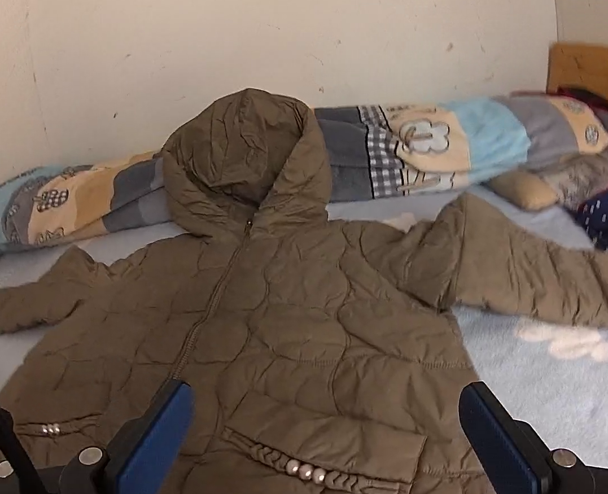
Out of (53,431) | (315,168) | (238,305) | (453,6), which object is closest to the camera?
(53,431)

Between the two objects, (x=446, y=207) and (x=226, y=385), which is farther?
(x=446, y=207)

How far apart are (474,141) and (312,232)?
0.362m

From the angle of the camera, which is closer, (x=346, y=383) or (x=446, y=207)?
(x=346, y=383)

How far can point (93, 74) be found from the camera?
37.99 inches

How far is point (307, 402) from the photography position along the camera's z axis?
0.798 feet

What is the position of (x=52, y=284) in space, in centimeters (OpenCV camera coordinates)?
(-42.1, 4.8, 46.7)

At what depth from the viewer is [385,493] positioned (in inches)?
6.23

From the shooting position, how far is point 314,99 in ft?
3.428

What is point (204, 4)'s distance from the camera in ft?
2.849

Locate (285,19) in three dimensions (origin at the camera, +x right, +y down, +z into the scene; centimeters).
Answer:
(-6.9, -70.5, 90.5)

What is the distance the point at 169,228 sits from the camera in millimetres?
707

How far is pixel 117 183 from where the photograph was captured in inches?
28.33

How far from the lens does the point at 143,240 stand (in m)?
0.684

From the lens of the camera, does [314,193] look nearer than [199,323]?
No

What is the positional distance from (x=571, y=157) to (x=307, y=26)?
0.815m

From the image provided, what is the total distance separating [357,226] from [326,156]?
0.144 meters

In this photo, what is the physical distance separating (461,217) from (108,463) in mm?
415

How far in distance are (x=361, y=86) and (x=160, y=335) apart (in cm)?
96.7

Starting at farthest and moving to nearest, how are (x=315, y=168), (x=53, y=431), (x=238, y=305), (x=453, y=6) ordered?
(x=453, y=6) → (x=315, y=168) → (x=238, y=305) → (x=53, y=431)

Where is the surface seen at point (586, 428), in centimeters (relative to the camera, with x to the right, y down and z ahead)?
(27.5, 17.0, 21.9)

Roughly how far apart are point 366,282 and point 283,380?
0.171 m

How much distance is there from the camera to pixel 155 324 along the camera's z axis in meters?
0.369
